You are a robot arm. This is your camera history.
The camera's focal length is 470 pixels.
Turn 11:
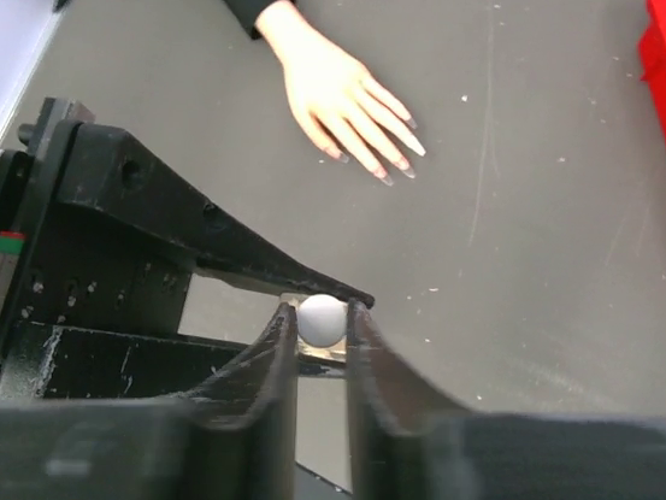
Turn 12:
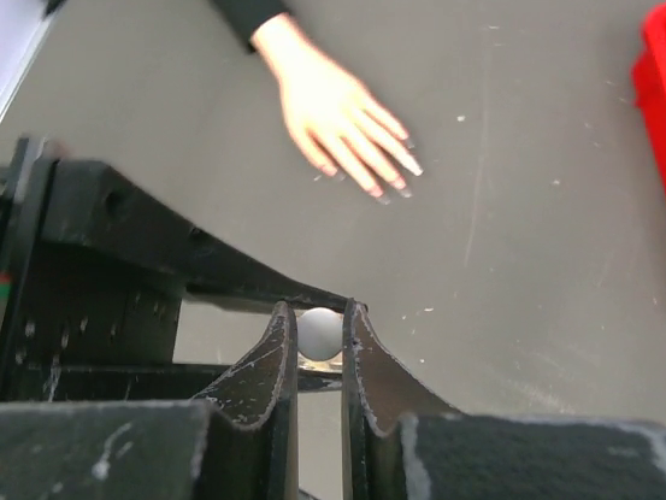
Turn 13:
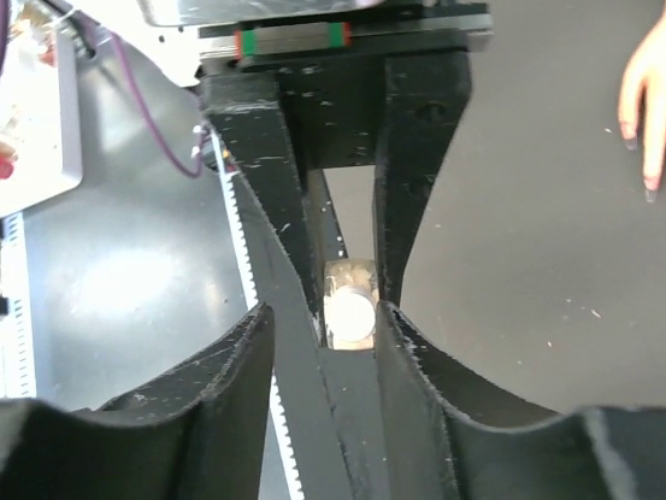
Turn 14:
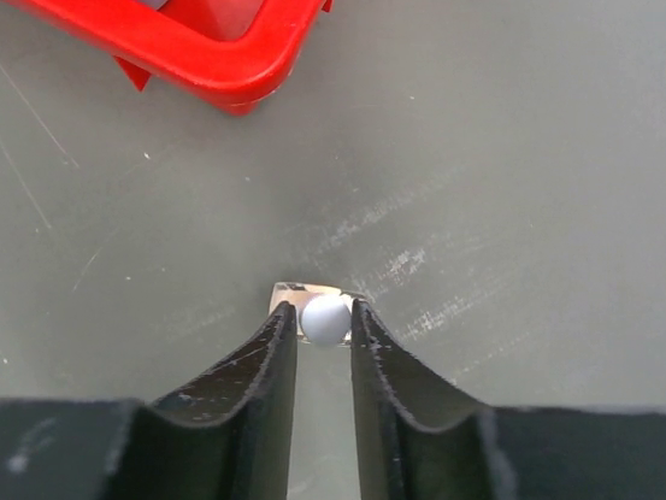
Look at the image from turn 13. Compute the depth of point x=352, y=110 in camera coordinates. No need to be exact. It's about 150 mm away.
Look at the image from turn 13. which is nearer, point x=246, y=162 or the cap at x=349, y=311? Point x=246, y=162 is closer to the camera.
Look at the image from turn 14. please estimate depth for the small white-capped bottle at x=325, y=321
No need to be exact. Looks like 148 mm.
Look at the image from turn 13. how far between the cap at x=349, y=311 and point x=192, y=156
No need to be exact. I get 507 mm.
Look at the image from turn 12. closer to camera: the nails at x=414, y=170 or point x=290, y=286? Pretty sure it's point x=290, y=286.
